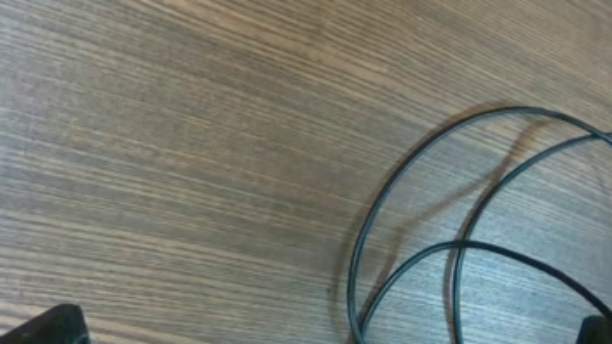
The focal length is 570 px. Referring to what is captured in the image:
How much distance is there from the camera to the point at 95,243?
221 millimetres

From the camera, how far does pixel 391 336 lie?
27.5cm

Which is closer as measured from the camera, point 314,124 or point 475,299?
point 314,124

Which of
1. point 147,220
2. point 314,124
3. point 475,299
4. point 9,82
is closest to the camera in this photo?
point 9,82

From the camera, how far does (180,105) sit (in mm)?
231

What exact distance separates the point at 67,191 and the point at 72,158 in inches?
0.49

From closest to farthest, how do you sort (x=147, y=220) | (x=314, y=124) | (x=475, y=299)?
1. (x=147, y=220)
2. (x=314, y=124)
3. (x=475, y=299)

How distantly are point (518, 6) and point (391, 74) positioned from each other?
0.093 m

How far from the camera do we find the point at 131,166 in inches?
8.85

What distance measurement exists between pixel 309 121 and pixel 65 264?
0.372 feet

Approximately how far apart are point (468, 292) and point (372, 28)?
143mm

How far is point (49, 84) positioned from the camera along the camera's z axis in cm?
21.3

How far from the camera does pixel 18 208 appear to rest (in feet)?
0.690

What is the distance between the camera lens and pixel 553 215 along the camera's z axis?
31.5 cm

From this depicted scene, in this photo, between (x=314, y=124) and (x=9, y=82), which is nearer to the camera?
(x=9, y=82)

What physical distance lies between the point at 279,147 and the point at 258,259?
0.160 feet

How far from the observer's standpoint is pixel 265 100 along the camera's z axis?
245 mm

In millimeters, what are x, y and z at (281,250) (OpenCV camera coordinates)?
(-10, 34, 251)

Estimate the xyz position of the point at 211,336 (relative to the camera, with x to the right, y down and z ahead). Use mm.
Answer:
(-38, 67, 240)

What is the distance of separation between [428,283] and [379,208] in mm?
48

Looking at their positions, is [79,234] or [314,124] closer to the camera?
[79,234]

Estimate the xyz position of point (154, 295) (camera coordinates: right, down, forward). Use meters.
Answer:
(-0.060, 0.049, 0.231)

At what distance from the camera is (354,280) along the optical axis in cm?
26.4
